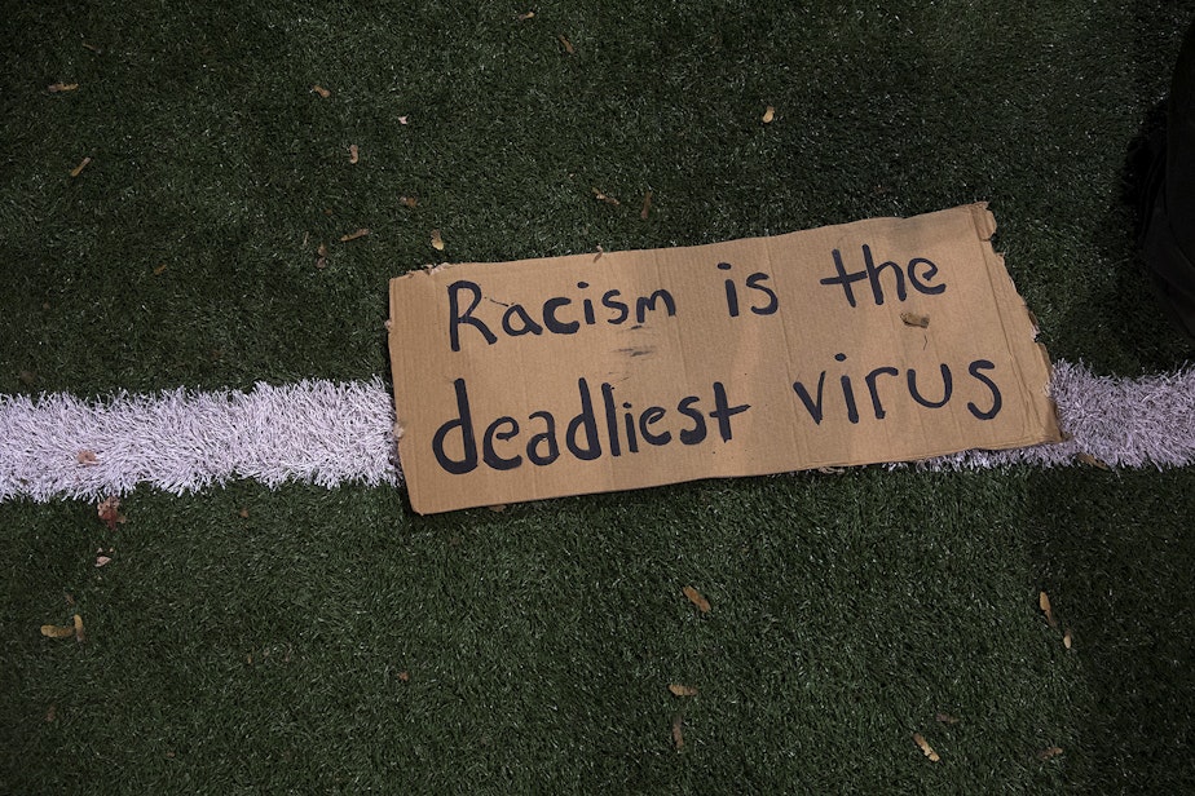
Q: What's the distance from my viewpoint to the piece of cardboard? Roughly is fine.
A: 843 millimeters
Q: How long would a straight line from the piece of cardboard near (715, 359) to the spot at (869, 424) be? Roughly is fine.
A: 164 millimeters
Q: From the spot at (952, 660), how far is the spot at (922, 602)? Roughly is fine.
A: 58 millimeters
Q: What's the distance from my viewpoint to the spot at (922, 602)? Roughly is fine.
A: 799 millimeters
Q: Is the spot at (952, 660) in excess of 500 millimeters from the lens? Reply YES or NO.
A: YES
